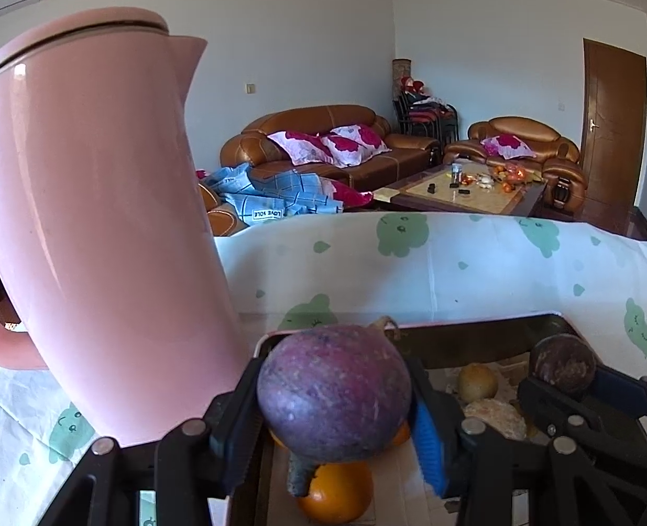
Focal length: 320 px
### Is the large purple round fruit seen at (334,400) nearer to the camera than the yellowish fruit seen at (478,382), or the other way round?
large purple round fruit

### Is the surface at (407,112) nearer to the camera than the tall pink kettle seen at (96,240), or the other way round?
tall pink kettle seen at (96,240)

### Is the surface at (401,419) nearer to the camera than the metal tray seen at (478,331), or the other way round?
surface at (401,419)

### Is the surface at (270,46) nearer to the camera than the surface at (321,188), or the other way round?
surface at (321,188)

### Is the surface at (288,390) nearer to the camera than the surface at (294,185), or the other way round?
surface at (288,390)

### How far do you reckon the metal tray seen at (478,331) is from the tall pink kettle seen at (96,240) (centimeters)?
21.0

